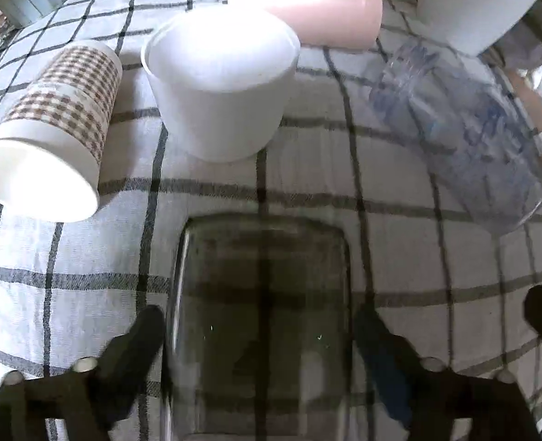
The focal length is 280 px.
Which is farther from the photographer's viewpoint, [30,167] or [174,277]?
[174,277]

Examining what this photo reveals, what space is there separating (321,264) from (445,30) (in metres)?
0.367

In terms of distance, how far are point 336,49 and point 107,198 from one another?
7.97 inches

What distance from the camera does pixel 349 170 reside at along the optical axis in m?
0.160

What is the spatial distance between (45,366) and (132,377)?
9.2cm

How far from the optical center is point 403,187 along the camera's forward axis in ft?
0.530

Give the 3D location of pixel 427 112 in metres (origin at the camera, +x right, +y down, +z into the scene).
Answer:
(0.085, -0.059, 0.128)

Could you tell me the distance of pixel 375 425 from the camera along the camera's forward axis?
11.4 cm

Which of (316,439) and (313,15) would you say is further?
(313,15)

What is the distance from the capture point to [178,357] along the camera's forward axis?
11.5cm

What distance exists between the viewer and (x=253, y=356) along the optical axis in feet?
0.395

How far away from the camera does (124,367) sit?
6.7 cm

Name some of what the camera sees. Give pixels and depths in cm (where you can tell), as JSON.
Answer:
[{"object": "white cup", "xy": [220, 82]}, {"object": "clear glass cup", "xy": [259, 349]}, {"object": "checked paper cup", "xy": [51, 133], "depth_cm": 8.4}, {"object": "pink cup", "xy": [308, 8], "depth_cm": 15.1}]

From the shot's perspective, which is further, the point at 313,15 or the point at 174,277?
the point at 313,15

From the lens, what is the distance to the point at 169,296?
12.5 centimetres

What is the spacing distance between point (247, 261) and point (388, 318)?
81mm

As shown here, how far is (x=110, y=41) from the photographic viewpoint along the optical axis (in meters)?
0.179

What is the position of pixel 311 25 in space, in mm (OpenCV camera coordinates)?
(30, -136, 162)
